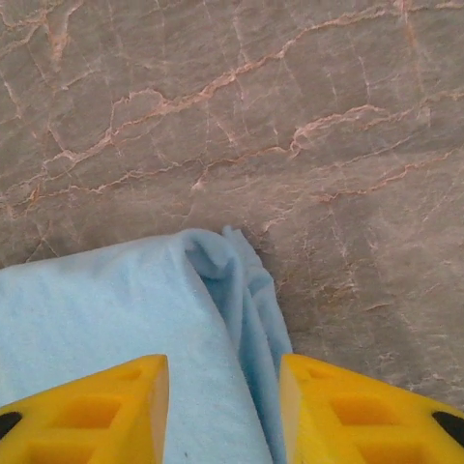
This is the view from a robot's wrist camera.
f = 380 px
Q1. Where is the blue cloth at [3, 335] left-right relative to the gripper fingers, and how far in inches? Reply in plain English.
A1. 4.1 in to the left or so.

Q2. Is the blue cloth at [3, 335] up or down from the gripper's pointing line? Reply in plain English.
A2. It's down.

